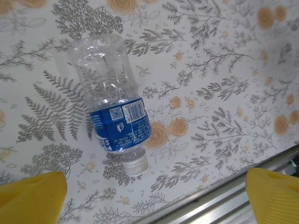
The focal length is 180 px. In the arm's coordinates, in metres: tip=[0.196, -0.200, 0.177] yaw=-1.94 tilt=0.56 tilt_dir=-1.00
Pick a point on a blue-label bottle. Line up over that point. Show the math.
Blue-label bottle: pixel (114, 105)
Where the gripper would land: (120, 144)
Offset right in the picture ≈ -0.005 m
Offset up in the picture ≈ 0.042 m
Picture right, in the arm's axes = (cos(yaw), sin(yaw)) = (cos(-1.94), sin(-1.94)) = (-0.361, -0.933)
Picture up, in the arm's axes = (-sin(yaw), cos(yaw)) = (0.933, -0.361)
Move = offset right · picture right + offset up · picture up = -0.005 · (-0.361, -0.933) + 0.042 · (0.933, -0.361) = (0.041, -0.010) m
Goal = tip + move = (0.196, -0.200) + (0.041, -0.010) = (0.237, -0.210) m
Distance to move = √(0.041² + (-0.010)²) = 0.042 m
Lined up to begin with (within 0.02 m)? 0.042 ≥ 0.02, so no
